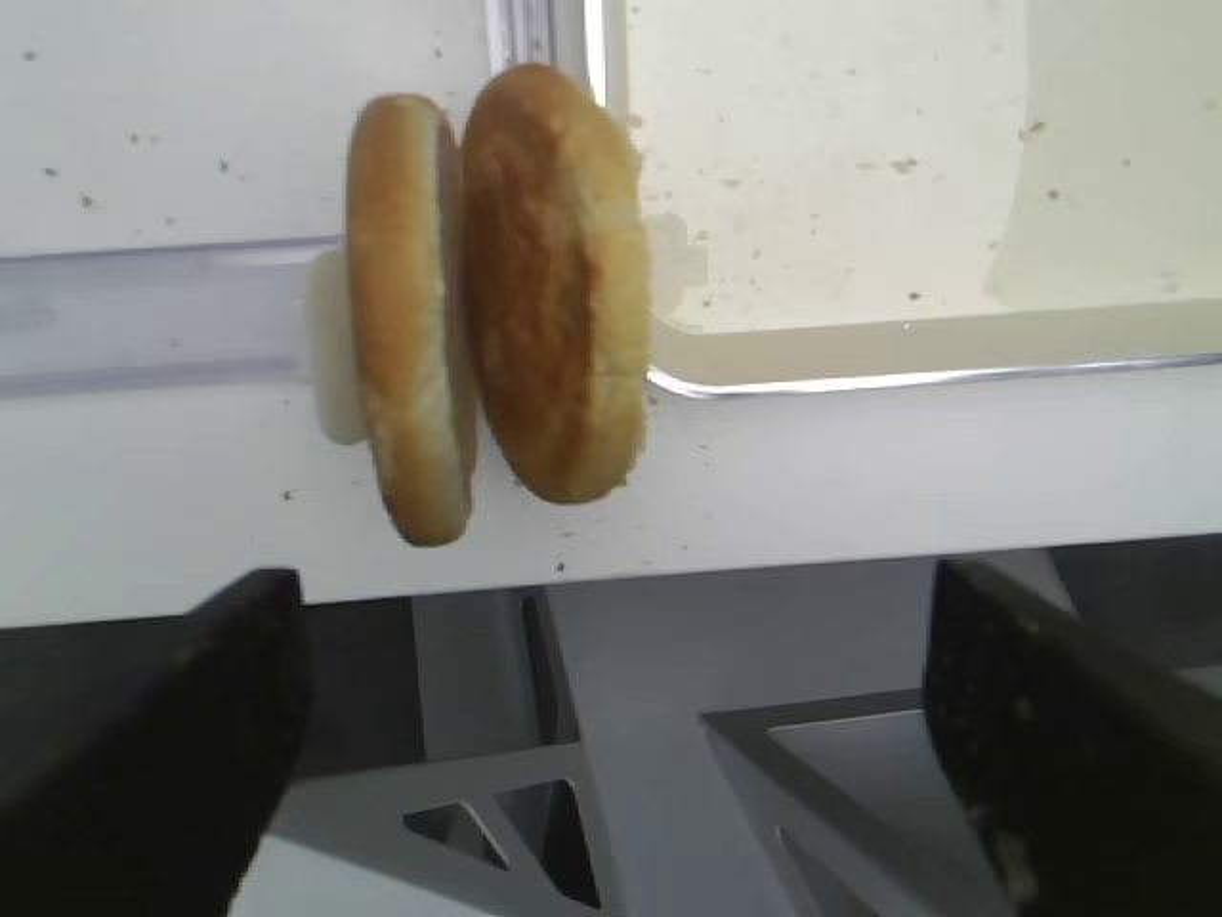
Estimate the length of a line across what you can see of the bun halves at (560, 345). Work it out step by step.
True size ≈ 8.4 cm
Endpoints: (546, 66), (568, 503)
Size in pixels = √((568 − 546)² + (503 − 66)²) = 438 px
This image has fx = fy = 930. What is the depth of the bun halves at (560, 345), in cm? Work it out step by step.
Distance = focal length × true size / size in pixels = 930 × 8.4 / 438 = 17.8 cm
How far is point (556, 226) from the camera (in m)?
0.167
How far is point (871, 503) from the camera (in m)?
0.267
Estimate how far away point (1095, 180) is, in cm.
24.2
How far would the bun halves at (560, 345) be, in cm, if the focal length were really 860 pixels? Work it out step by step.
Distance = focal length × true size / size in pixels = 860 × 8.4 / 438 = 16.5 cm
